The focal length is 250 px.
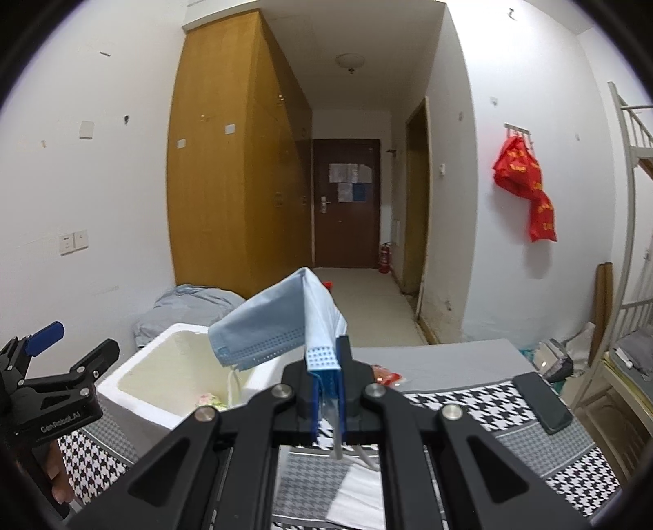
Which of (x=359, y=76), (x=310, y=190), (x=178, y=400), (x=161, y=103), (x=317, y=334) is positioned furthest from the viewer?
(x=310, y=190)

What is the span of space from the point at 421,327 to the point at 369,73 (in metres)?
2.682

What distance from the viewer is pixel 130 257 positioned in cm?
105.9

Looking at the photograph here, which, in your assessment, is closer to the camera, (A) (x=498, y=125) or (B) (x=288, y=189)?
(A) (x=498, y=125)

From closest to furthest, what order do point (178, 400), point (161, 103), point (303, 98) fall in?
point (178, 400) → point (161, 103) → point (303, 98)

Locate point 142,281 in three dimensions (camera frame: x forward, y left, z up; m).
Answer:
(1.165, 1.071, -0.022)

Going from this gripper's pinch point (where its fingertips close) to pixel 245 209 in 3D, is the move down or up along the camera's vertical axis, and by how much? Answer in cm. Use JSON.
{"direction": "up", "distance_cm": 42.0}

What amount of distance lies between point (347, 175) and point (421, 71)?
82.04 inches

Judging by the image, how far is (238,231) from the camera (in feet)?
4.450

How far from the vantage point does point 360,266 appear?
12.850ft

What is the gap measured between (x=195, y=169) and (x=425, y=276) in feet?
6.307

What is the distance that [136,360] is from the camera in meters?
0.217

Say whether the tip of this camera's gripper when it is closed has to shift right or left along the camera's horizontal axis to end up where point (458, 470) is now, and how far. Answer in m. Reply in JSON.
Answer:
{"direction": "right", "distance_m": 0.031}

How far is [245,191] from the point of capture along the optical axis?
4.289 ft

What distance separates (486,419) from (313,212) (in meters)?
3.691

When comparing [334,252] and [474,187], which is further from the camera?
[334,252]

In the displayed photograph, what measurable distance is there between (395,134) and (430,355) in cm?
338.0

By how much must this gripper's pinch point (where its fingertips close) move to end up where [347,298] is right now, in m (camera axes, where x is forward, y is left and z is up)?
(2.634, -0.228, -0.195)

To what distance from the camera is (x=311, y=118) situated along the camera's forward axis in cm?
323.8

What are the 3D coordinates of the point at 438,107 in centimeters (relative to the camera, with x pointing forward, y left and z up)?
(139.7, -82.2, 125.9)

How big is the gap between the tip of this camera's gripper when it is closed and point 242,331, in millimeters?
69

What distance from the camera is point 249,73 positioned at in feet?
3.477

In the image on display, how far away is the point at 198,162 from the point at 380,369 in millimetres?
1477

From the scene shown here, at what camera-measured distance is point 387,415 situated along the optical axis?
6.1cm

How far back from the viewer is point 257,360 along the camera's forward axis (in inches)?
6.57

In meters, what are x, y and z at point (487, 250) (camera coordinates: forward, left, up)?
(1.150, -0.866, 0.145)

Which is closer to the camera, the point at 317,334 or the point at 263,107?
the point at 317,334
